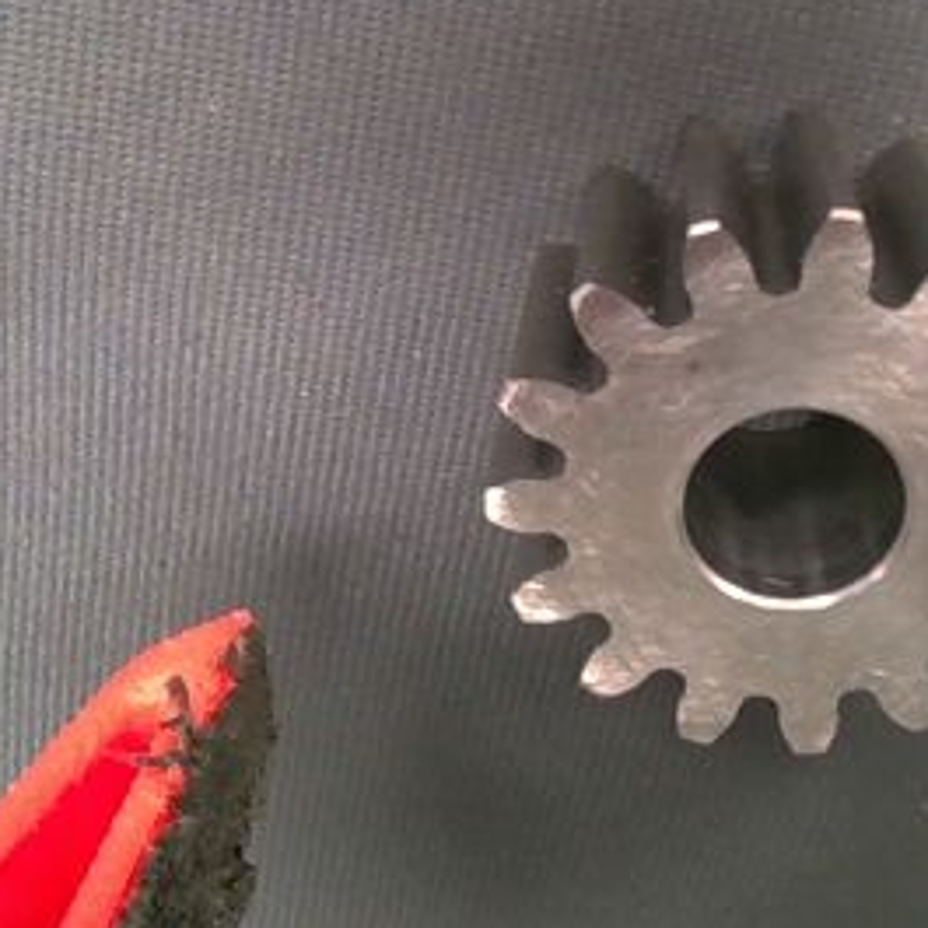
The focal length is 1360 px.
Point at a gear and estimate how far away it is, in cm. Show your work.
Position in the image: (800, 474)
Endpoints: (770, 697), (843, 163)
Size in the image = √((843 - 770)² + (697 - 163)²) = 539 px
True size ≈ 3.9 cm
Depth = focal length × true size / size in the image = 1360 × 3.9 / 539 = 9.8 cm
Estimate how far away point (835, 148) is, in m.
0.09
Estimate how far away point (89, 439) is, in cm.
12.1
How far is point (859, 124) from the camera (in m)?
0.11
